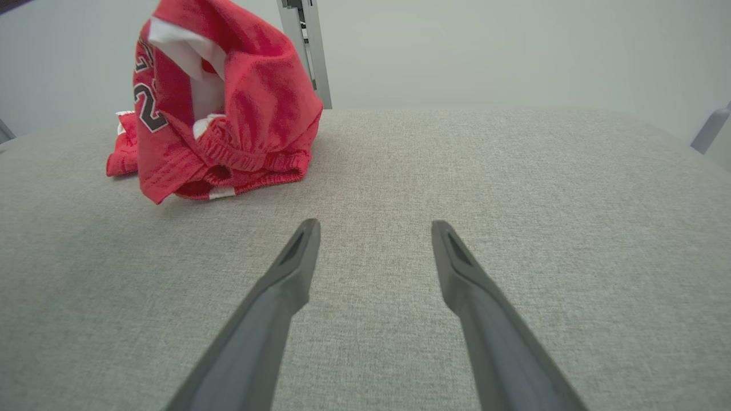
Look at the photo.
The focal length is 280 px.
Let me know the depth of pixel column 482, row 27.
about 56.2 cm
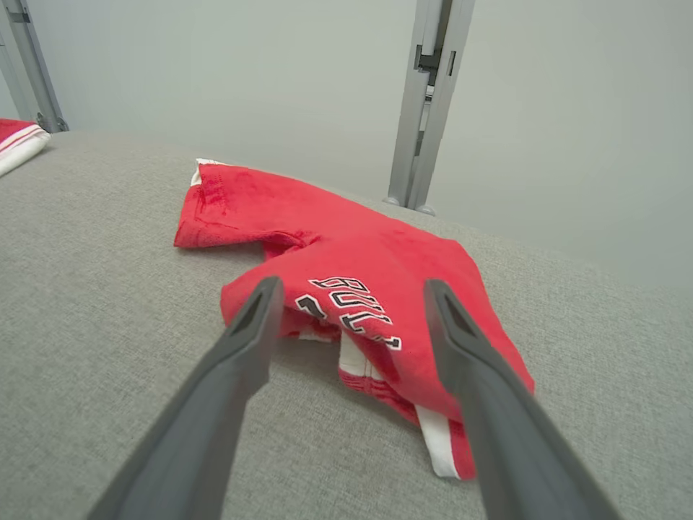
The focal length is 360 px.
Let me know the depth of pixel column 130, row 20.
about 72.8 cm
